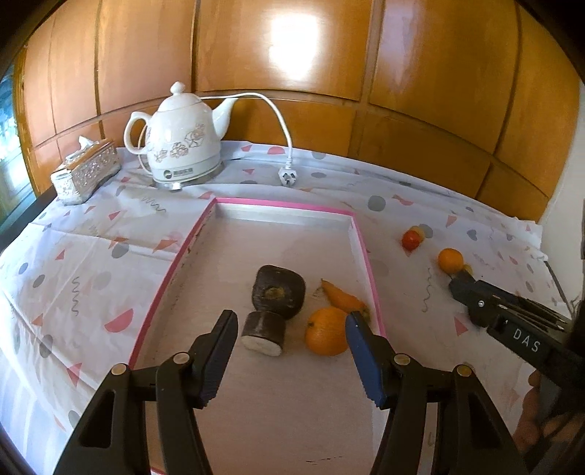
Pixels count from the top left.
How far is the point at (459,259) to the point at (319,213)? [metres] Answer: About 0.212 metres apart.
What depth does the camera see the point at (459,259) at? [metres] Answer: Looks like 0.252 metres.
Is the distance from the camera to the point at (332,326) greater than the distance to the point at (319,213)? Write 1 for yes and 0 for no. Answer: 0
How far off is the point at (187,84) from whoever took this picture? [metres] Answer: That's 0.369 metres.
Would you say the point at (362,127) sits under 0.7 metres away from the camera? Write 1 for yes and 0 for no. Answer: 1
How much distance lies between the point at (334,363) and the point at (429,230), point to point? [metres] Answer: approx 0.298 metres
